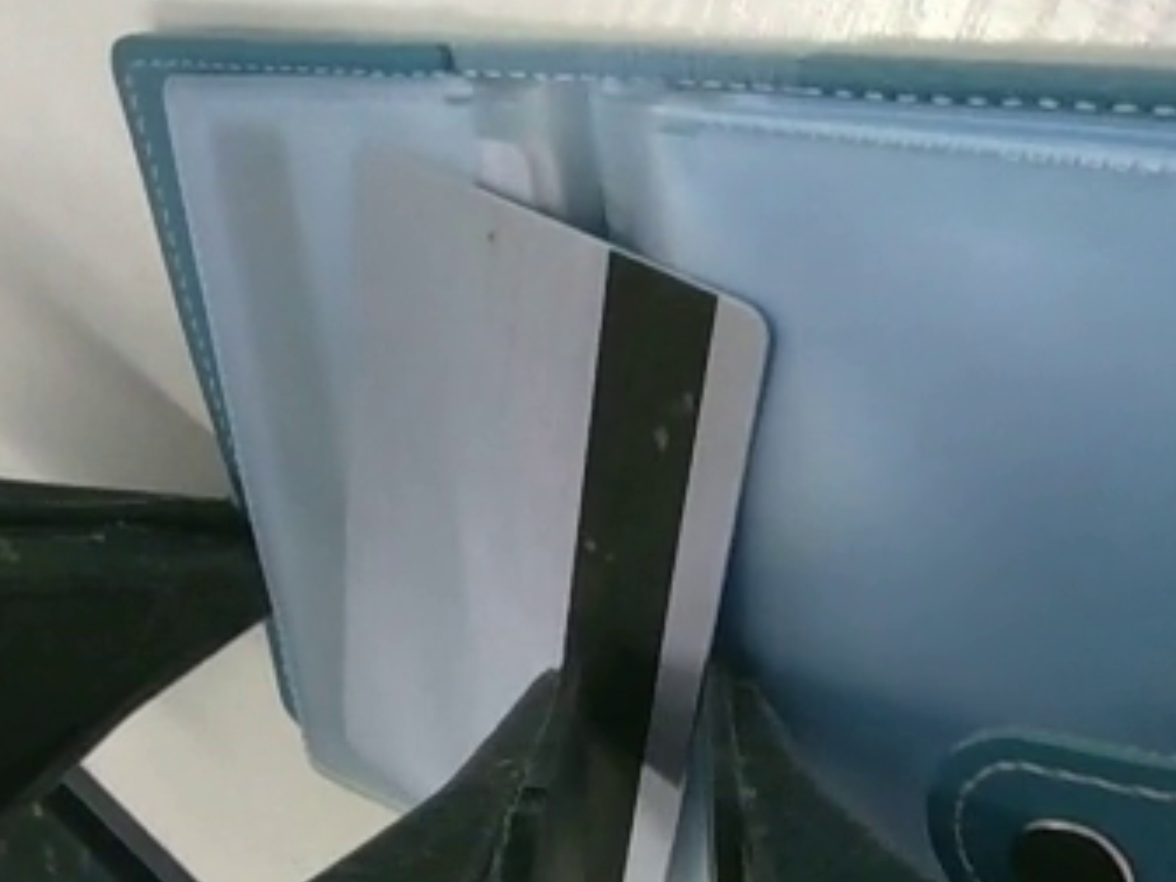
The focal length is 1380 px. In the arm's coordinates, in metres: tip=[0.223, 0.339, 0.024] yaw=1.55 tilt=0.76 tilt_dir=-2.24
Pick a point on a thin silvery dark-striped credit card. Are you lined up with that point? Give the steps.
Thin silvery dark-striped credit card: at (547, 411)
Spot straight below the gripper: (658, 695)
Offset right in the image ~ -0.014 m
Offset up in the image ~ 0.030 m
Image right, in the arm's axes = (cos(yaw), sin(yaw)) = (cos(1.55), sin(1.55)) = (0.021, 1.000)
Image up, in the arm's axes = (-sin(yaw), cos(yaw)) = (-1.000, 0.021)
Move = offset right * image right + offset up * image up = -0.014 * (0.021, 1.000) + 0.030 * (-1.000, 0.021) = (-0.030, -0.013) m
Goal = tip + move = (0.223, 0.339) + (-0.030, -0.013) = (0.193, 0.326) m
Length of the move = sqrt((-0.030)**2 + (-0.013)**2) = 0.033 m
Lined up (within 0.02 m)? 0.033 >= 0.02, so no
